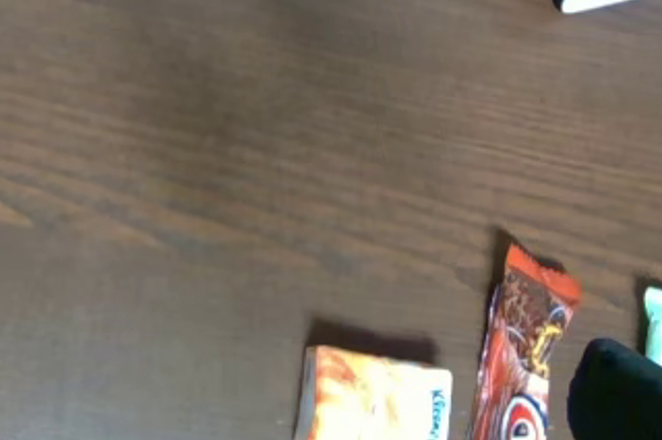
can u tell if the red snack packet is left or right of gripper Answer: right
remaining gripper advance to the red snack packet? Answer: 8.6 inches
